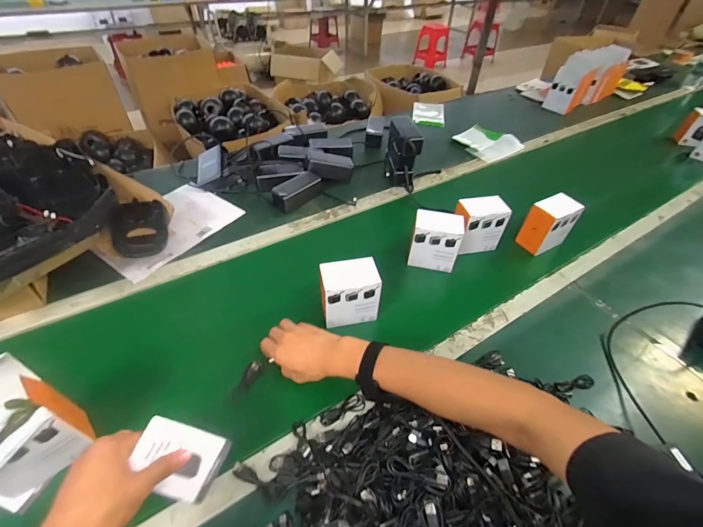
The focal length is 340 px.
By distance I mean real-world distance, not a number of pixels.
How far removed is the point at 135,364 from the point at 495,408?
26.46 inches

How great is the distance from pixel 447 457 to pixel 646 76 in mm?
2178

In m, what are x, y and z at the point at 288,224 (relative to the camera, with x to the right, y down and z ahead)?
(-0.151, -0.094, 0.809)

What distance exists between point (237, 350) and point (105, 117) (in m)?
1.822

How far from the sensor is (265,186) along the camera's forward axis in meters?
0.880

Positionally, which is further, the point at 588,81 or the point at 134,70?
the point at 134,70

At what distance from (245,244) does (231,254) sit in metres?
0.048

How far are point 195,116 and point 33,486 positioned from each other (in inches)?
69.09

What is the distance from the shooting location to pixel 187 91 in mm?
2127

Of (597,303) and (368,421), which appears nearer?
(368,421)

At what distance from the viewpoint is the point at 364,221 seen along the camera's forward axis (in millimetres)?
881

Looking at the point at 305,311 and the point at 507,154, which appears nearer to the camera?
the point at 305,311

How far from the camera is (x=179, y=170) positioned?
0.935 metres

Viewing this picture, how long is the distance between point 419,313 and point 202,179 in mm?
642

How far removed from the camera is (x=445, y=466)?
0.423 meters

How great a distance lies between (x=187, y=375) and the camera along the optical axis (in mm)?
741

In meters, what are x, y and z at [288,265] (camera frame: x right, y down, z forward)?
(-0.161, 0.005, 0.857)

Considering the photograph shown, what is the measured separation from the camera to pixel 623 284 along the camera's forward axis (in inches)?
28.50

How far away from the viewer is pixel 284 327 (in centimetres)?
56.7

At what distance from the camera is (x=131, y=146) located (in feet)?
5.685

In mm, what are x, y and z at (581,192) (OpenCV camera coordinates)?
(838, -257, 1238)

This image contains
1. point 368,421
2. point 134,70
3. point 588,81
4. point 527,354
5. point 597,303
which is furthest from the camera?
point 134,70

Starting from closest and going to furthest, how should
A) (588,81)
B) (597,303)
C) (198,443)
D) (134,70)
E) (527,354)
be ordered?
(198,443) → (527,354) → (597,303) → (588,81) → (134,70)
